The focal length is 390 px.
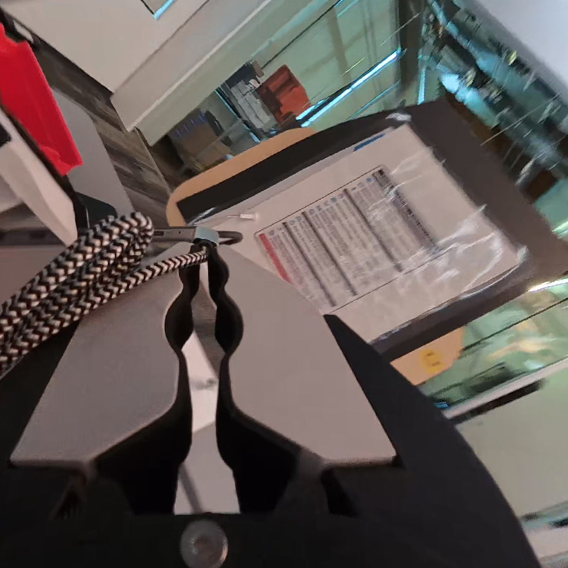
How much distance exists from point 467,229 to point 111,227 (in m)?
0.46

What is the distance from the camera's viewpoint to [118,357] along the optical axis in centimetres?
7.8

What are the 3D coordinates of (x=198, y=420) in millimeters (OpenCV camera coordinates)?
(-126, 184, 526)

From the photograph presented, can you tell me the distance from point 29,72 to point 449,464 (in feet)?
1.90

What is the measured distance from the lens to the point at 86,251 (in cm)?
8.3

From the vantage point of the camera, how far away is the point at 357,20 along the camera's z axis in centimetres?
447.0

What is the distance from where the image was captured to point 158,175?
10.759ft

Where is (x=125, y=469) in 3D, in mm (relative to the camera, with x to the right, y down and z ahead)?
(-28, 31, 63)

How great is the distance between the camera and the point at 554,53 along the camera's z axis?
8.396 ft

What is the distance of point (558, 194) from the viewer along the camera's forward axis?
4375 mm

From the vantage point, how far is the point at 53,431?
6.2 cm

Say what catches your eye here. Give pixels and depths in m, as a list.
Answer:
- hub (10,236): 0.184 m
- printed sheet (375,239): 0.482 m

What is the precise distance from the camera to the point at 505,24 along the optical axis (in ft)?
8.62
